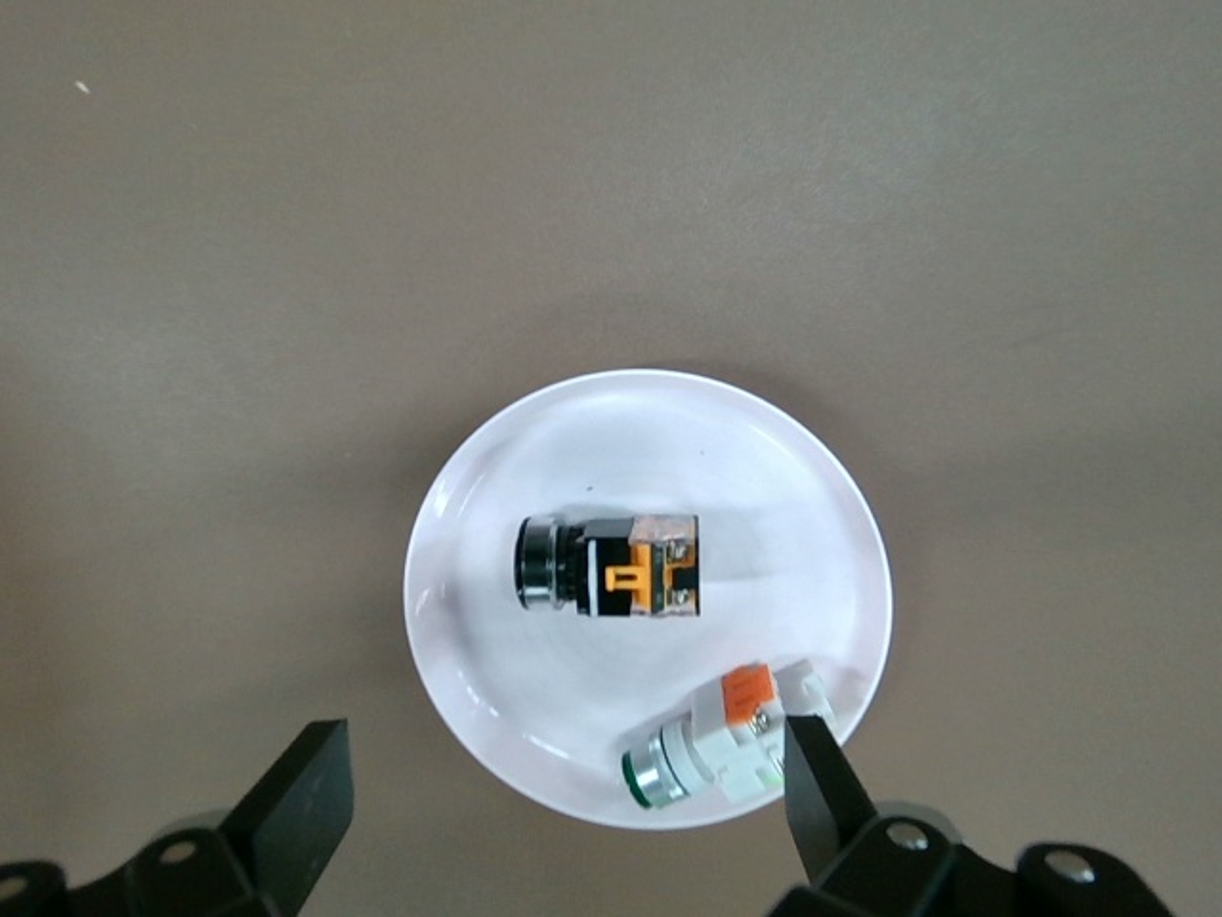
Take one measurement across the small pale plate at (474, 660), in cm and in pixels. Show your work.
Actual span ≈ 18.4 cm
Edge pixels: (469, 749), (823, 447)
Span in pixels = √((823 − 469)² + (749 − 447)²) = 465 px
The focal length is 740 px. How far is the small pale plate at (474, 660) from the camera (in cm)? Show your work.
Depth = focal length × actual span / span in pixels = 740 × 18.4 / 465 = 29.3 cm
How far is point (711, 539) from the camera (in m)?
0.288
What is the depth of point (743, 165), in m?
0.262
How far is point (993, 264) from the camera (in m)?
0.260
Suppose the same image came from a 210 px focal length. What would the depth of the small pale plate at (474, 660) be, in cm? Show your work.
Depth = focal length × actual span / span in pixels = 210 × 18.4 / 465 = 8.3 cm
